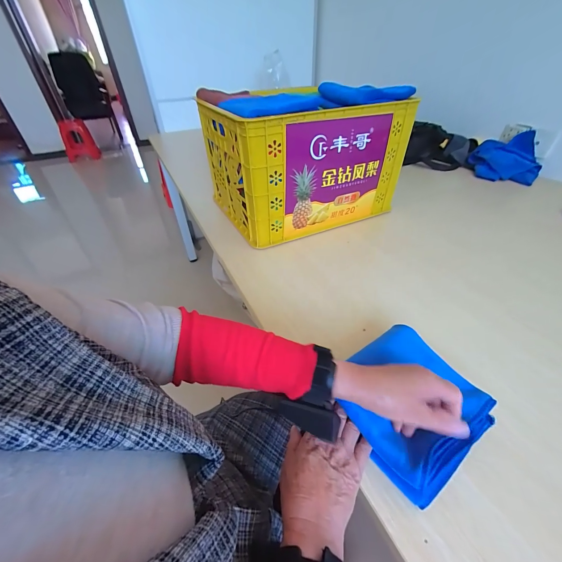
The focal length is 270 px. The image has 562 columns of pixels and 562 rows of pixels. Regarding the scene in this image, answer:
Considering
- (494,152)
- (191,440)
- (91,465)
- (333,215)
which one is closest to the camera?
(91,465)

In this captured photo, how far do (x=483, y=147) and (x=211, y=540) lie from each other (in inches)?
63.68

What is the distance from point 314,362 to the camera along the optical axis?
0.992ft

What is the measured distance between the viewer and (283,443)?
473mm

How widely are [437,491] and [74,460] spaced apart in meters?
0.343

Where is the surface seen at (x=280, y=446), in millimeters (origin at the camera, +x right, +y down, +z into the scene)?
(-1, 283, 468)

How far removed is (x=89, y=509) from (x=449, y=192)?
129.8 centimetres

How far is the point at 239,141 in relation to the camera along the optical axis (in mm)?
572

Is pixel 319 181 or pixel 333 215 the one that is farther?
pixel 333 215

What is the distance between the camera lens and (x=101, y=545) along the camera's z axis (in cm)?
14.0

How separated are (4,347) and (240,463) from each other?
0.354 metres

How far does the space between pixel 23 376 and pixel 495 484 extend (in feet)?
1.471

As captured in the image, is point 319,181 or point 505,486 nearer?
point 505,486

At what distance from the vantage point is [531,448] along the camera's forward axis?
33.8 centimetres

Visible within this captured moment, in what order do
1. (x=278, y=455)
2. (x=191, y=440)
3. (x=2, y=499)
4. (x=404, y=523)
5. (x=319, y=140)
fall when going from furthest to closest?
1. (x=319, y=140)
2. (x=278, y=455)
3. (x=404, y=523)
4. (x=191, y=440)
5. (x=2, y=499)

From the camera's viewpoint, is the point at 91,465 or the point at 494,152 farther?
the point at 494,152

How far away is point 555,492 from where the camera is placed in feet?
1.002

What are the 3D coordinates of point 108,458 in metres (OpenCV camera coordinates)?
(-0.105, 0.108, 0.166)

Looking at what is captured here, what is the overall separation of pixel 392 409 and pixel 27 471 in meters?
0.282

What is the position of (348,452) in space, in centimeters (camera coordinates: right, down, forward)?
(7.7, 19.6, 31.3)

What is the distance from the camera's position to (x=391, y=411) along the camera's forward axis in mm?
282

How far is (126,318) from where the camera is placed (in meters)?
0.265

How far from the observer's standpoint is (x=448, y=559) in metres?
0.267
